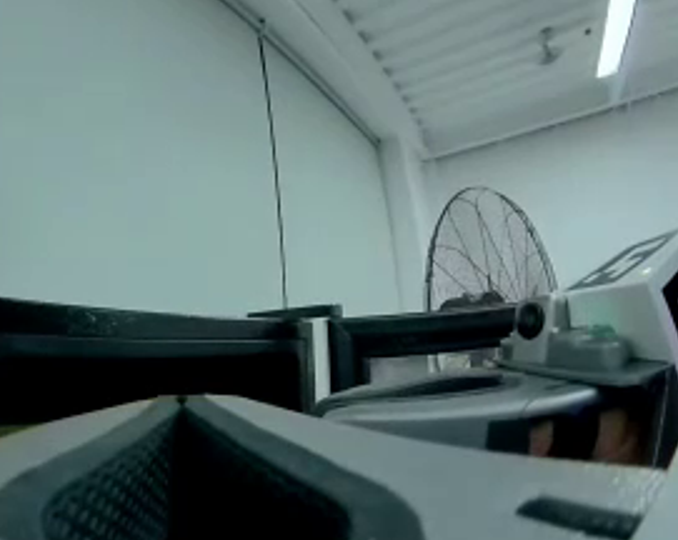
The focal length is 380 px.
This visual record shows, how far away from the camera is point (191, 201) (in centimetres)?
108.2

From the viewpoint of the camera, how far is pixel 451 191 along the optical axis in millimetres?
3822

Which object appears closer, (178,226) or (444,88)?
(178,226)

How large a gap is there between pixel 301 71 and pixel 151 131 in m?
1.416

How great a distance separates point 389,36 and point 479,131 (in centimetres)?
159.3

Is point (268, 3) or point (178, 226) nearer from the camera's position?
point (178, 226)

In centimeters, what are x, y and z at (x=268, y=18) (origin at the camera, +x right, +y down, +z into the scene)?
(-26.8, -129.4, 171.1)

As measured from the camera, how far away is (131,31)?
0.913 meters

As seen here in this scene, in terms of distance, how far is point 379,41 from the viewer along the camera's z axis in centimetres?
244.5

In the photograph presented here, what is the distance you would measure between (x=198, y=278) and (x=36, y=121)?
640 mm

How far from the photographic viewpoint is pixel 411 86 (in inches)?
118.39

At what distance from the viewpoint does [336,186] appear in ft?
7.250

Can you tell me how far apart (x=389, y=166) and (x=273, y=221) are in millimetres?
1909

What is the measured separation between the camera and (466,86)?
122.43 inches

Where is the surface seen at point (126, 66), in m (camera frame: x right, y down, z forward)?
(-0.581, -0.608, 0.882)

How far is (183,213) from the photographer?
104.4 centimetres

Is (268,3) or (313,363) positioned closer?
(313,363)

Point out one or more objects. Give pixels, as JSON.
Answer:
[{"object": "round fan", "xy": [491, 253]}]
